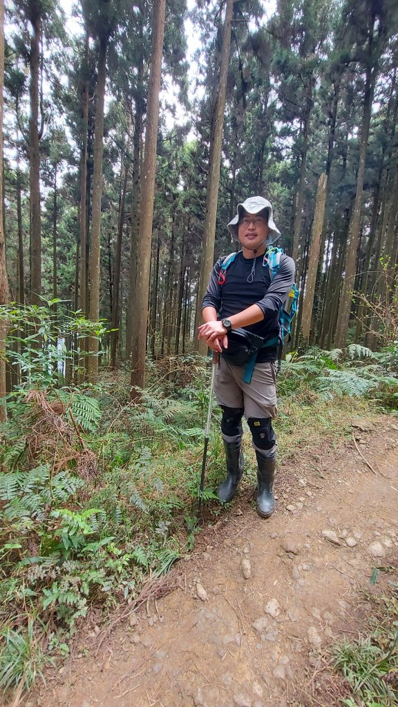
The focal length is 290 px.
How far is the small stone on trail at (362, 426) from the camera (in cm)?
372.5
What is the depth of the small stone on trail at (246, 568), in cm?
192.8
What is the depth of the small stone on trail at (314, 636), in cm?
150.8
